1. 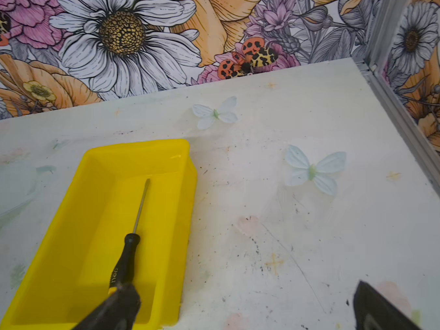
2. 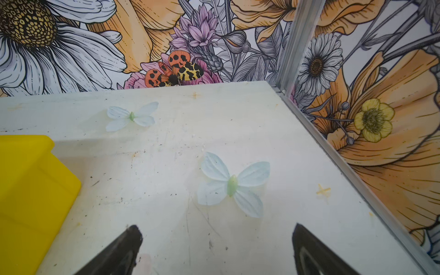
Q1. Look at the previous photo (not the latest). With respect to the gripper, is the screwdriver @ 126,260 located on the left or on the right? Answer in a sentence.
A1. The answer is left.

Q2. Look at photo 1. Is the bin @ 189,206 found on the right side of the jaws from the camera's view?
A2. no

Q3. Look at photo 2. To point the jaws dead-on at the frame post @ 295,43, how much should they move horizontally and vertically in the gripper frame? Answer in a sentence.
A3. The offset is 20.1 cm right and 12.5 cm up.

